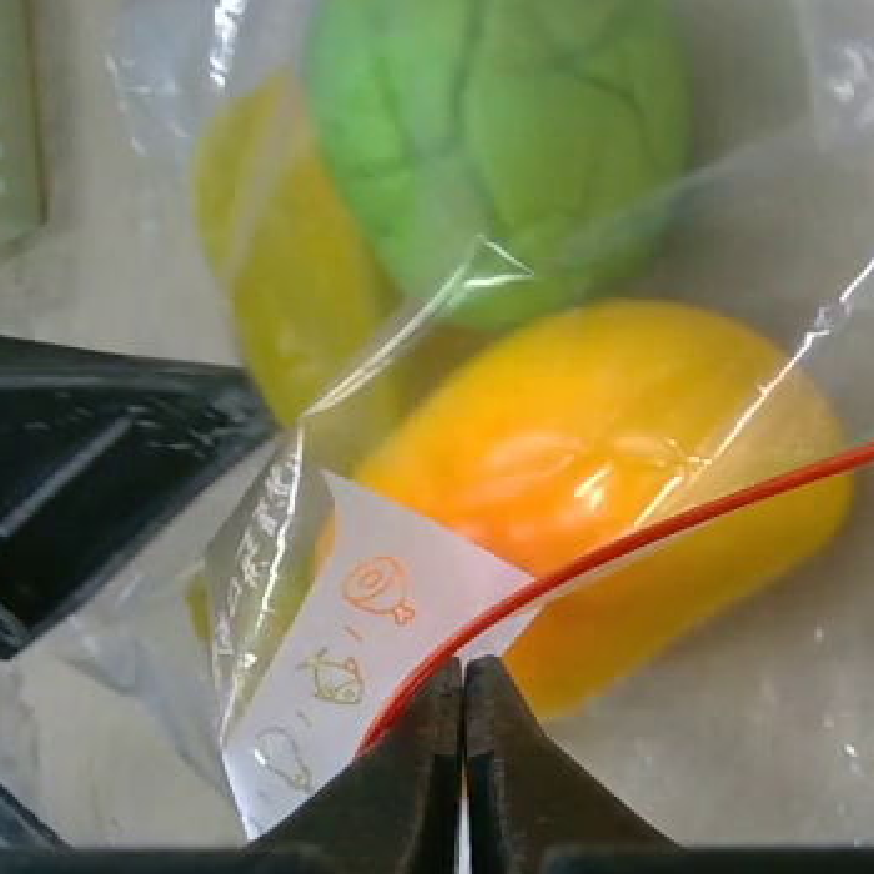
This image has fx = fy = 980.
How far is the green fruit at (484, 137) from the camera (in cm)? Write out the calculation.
Physical size ≈ 6.7 cm
Endpoints: (332, 176), (688, 86)
Size in pixels = √((688 − 332)² + (176 − 86)²) = 367 px
Distance = focal length × physical size / size in pixels = 980 × 6.7 / 367 = 17.9 cm
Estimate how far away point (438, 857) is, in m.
0.082
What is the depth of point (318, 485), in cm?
18.7
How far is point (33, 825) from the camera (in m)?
0.560
